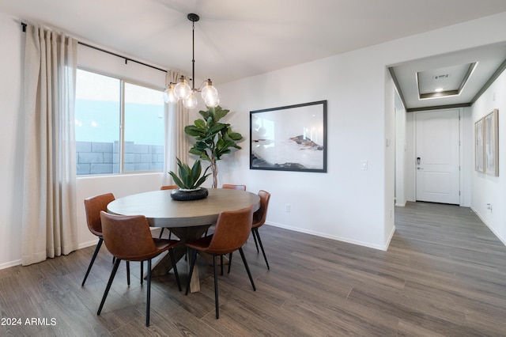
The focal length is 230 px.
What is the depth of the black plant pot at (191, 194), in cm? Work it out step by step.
Edge pixels: (170, 195), (208, 193)
Actual span ≈ 37.9 cm
Span in pixels = √((208 − 170)² + (195 − 193)²) = 38 px
Distance from the camera = focal length × actual span / span in pixels = 230 × 37.9 / 38 = 229.4 cm
